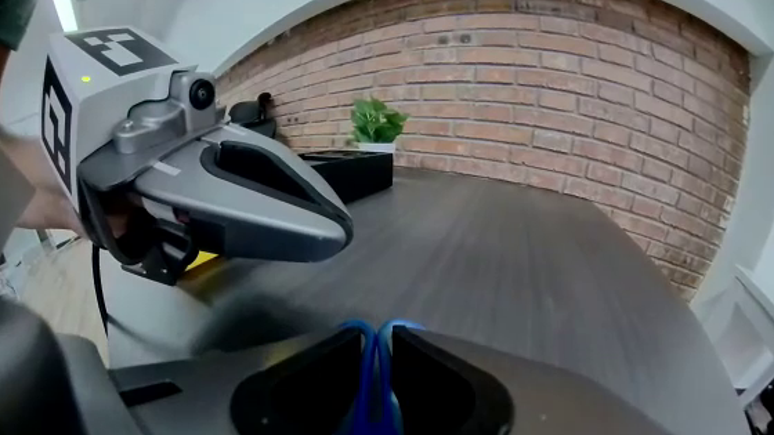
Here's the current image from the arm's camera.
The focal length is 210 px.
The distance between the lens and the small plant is 51cm.
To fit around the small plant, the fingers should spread 15cm.
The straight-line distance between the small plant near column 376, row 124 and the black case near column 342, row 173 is 24cm.
